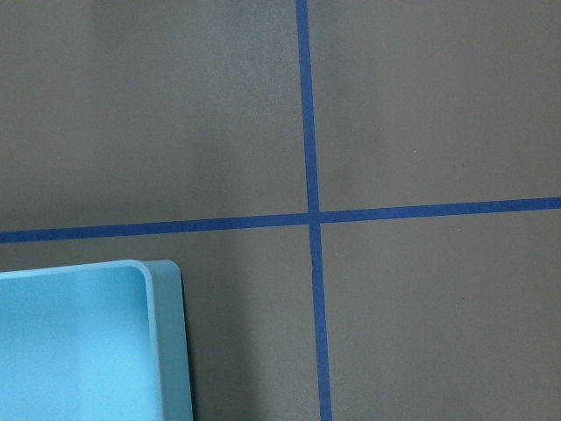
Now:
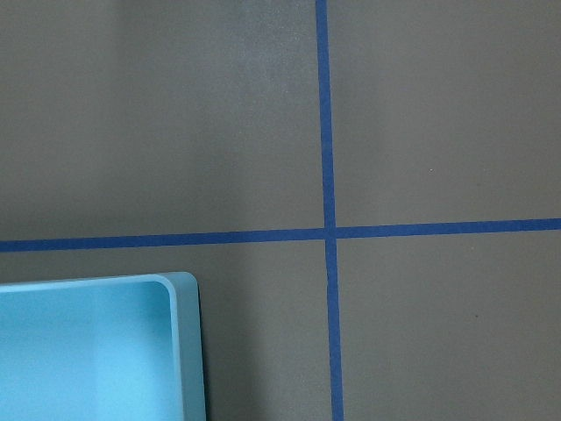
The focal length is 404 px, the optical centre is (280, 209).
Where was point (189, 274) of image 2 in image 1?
[172, 261]
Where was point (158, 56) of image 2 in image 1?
[136, 42]
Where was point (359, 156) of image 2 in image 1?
[342, 139]
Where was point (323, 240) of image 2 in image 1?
[306, 225]
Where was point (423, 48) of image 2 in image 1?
[405, 28]
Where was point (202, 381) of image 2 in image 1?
[188, 370]
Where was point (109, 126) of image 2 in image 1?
[88, 115]
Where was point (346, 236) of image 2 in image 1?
[330, 220]
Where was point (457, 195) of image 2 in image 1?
[441, 176]
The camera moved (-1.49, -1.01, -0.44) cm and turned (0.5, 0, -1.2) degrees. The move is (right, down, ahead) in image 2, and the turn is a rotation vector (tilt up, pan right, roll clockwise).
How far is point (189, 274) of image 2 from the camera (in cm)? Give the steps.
Match in image 1: (172, 261)
Lens distortion: small
With the camera's turn undone = (172, 261) rotated by (-0.5, 0, 1.2) degrees = (171, 262)
Disparity in x = 171 - 189 = -18 px
Pixels from centre = 171 - 280 = -109 px
Depth = (focal length · move right - pixels from centre · move ahead) / disparity = (404 · (-1.49) - (-109) · (-0.44)) / (-18) = (-601.96 - 47.96) / (-18) = -649.92 / (-18) = 36.1 cm
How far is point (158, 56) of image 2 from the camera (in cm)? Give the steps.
Match in image 1: (136, 42)
Lens distortion: small
With the camera's turn undone = (136, 42) rotated by (-0.5, 0, 1.2) degrees = (140, 43)
Disparity in x = 140 - 158 = -18 px
Pixels from centre = 140 - 280 = -140 px
Depth = (focal length · move right - pixels from centre · move ahead) / disparity = (404 · (-1.49) - (-140) · (-0.44)) / (-18) = (-601.96 - 61.6) / (-18) = -663.56 / (-18) = 36.9 cm
